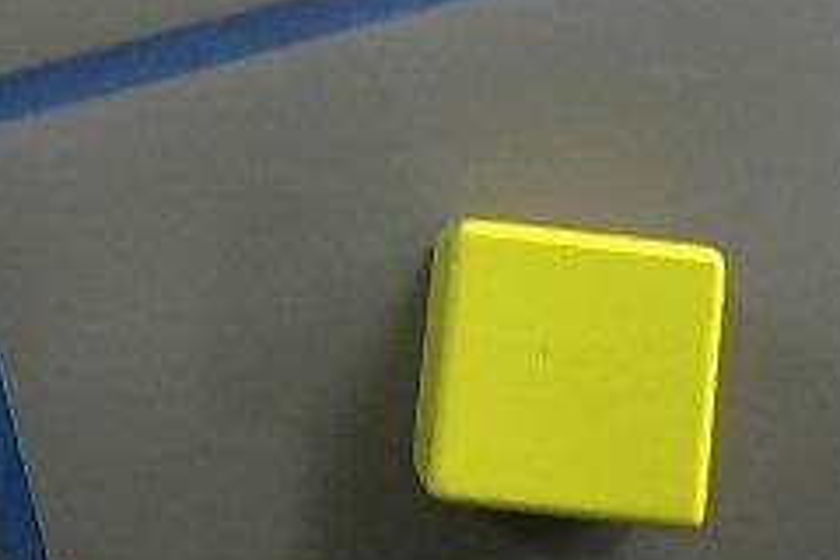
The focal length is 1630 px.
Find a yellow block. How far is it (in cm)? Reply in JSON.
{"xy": [579, 372], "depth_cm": 28.6}
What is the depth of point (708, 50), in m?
0.347
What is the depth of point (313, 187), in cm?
33.6
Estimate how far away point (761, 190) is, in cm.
34.3
